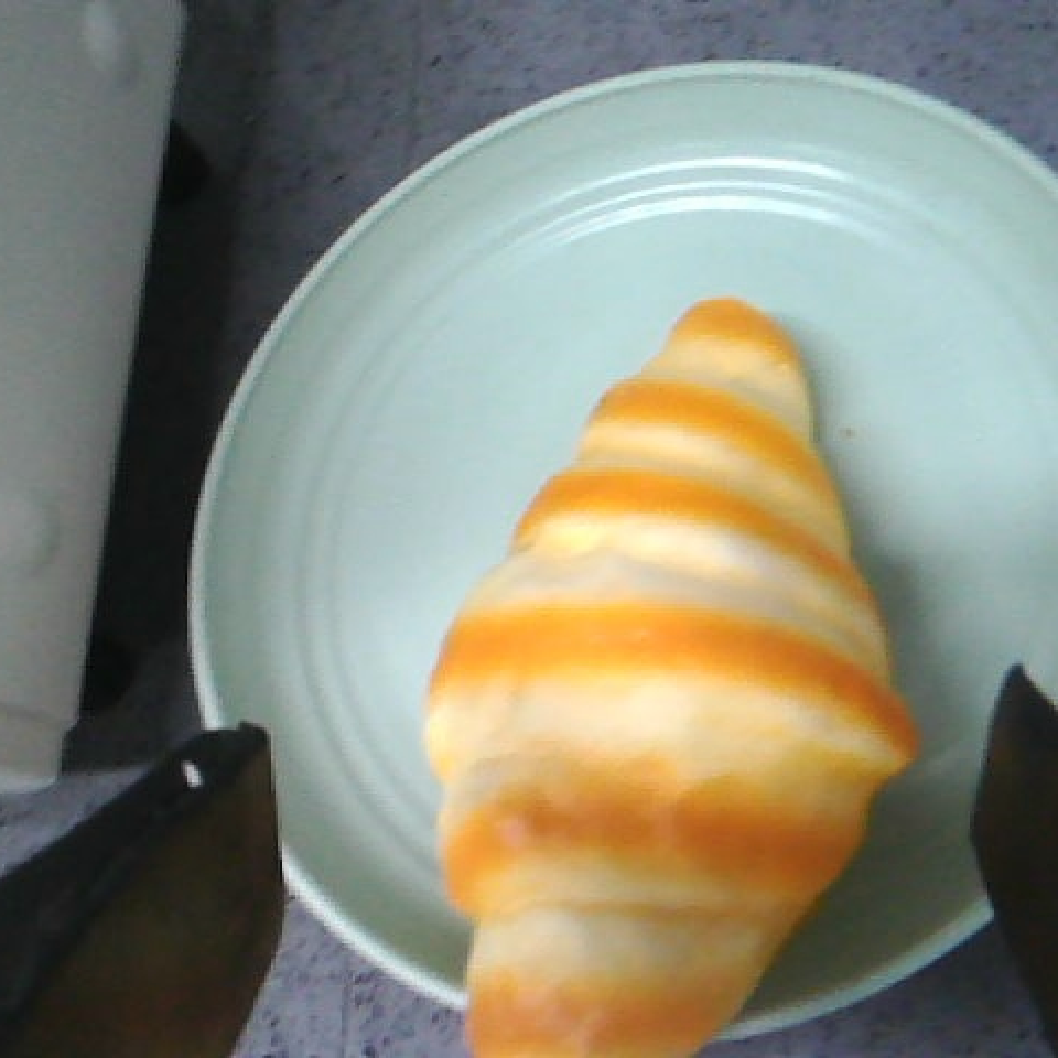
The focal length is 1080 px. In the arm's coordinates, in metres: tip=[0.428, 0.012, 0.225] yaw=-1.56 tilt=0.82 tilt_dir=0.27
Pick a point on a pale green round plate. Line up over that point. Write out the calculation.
Pale green round plate: pixel (1006, 309)
Going straight down, the gripper lands at: (716, 854)
Offset right in the image ≈ 0.059 m
Offset up in the image ≈ 0.109 m
Image right, in the arm's axes = (cos(yaw), sin(yaw)) = (cos(-1.56), sin(-1.56)) = (0.011, -1.000)
Image up, in the arm's axes = (-sin(yaw), cos(yaw)) = (1.000, 0.011)
Move = offset right · image right + offset up · image up = 0.059 · (0.011, -1.000) + 0.109 · (1.000, 0.011) = (0.110, -0.058) m
Target = tip + move = (0.428, 0.012) + (0.110, -0.058) = (0.538, -0.046) m
Distance to move = √(0.110² + (-0.058)²) = 0.124 m
Lined up before moving (within 0.02 m)? 0.124 ≥ 0.02, so no
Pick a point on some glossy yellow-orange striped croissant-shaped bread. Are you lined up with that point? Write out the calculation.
Glossy yellow-orange striped croissant-shaped bread: pixel (662, 706)
Going straight down, the gripper lands at: (716, 854)
Offset right in the image ≈ -0.005 m
Offset up in the image ≈ 0.020 m
Image right, in the arm's axes = (cos(yaw), sin(yaw)) = (cos(-1.56), sin(-1.56)) = (0.011, -1.000)
Image up, in the arm's axes = (-sin(yaw), cos(yaw)) = (1.000, 0.011)
Move = offset right · image right + offset up · image up = -0.005 · (0.011, -1.000) + 0.020 · (1.000, 0.011) = (0.020, 0.005) m
Target = tip + move = (0.428, 0.012) + (0.020, 0.005) = (0.448, 0.017) m
Distance to move = √(0.020² + 0.005²) = 0.021 m
Lined up (within 0.02 m)? 0.021 ≥ 0.02, so no
